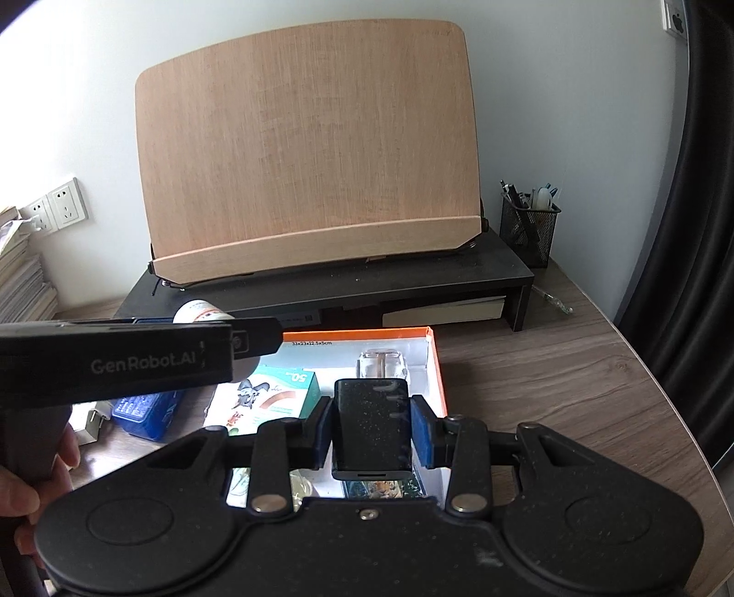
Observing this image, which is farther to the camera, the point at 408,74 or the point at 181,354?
the point at 408,74

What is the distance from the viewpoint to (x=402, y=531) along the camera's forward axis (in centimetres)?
5.0

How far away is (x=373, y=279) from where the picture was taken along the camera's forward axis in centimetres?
34.8

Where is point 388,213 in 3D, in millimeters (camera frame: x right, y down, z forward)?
(21, -118, 361)

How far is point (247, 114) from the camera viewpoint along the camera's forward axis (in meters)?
0.302

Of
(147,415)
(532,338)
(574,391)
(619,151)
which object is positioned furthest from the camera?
(619,151)

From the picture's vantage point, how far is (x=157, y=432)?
28.6cm

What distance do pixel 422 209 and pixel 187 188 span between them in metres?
0.269

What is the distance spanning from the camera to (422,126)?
323 mm

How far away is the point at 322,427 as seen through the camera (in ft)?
0.340

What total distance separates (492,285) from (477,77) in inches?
12.53

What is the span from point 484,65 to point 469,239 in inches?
11.04

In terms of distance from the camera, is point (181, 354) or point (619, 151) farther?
point (619, 151)

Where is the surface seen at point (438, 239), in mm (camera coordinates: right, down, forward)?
(76, -90, 363)

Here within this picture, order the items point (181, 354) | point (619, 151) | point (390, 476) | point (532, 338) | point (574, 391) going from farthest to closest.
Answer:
point (619, 151)
point (532, 338)
point (574, 391)
point (390, 476)
point (181, 354)

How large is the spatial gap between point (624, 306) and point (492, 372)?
1.977 ft

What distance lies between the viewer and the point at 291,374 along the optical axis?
308 mm

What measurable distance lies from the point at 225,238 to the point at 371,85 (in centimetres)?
23.5

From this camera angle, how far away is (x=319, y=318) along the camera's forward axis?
374 mm

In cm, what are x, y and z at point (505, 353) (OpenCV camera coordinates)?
(15.1, 3.5, 35.8)

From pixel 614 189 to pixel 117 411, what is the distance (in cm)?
84.6

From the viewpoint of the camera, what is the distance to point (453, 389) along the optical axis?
0.326 meters

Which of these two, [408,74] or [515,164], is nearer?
[408,74]
